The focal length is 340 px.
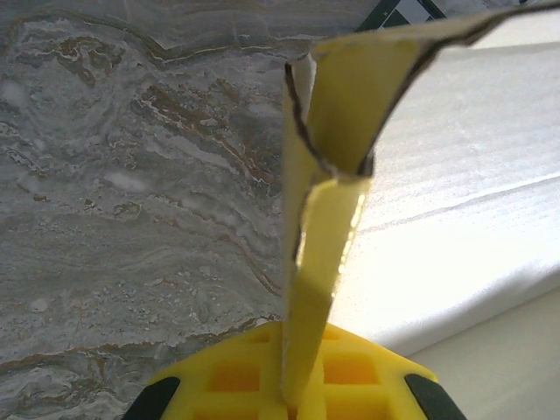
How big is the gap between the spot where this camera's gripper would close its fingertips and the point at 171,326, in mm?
226

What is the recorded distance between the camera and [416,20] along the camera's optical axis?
424mm

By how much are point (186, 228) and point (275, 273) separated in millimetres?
93

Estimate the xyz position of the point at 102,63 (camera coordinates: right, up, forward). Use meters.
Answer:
(-0.165, 0.134, 0.310)

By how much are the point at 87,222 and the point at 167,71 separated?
0.530ft

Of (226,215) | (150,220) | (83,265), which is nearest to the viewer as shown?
(83,265)

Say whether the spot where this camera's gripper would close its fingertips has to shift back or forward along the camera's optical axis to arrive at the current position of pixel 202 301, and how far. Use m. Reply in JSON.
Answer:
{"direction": "forward", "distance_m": 0.209}

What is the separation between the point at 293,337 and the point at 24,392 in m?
0.289

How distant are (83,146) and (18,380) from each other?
183 millimetres

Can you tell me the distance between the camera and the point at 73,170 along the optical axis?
0.283 meters

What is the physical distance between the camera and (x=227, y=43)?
363mm

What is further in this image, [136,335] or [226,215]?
[226,215]

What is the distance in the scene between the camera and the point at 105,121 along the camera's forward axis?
30.1cm

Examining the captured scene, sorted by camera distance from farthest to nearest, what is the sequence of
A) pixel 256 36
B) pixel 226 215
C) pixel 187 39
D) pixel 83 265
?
pixel 256 36 > pixel 187 39 > pixel 226 215 > pixel 83 265

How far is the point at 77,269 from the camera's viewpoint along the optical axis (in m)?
0.270

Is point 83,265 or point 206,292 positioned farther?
point 206,292

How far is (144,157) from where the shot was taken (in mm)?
307

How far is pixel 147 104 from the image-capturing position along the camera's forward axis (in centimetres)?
31.8

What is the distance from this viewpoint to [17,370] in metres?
0.243

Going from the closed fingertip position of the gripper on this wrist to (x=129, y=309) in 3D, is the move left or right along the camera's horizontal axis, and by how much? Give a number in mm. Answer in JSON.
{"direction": "left", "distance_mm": 128}

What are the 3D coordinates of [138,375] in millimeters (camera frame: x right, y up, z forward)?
(-116, -132, 271)

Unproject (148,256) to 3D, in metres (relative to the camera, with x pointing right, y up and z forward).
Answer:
(-0.116, -0.039, 0.292)

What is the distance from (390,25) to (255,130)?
0.214m

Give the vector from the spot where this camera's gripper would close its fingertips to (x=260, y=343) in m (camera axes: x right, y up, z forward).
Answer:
(-0.007, 0.005, -0.016)

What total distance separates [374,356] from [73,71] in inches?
13.49

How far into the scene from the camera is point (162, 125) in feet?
1.047

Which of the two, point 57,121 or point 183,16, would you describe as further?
point 183,16
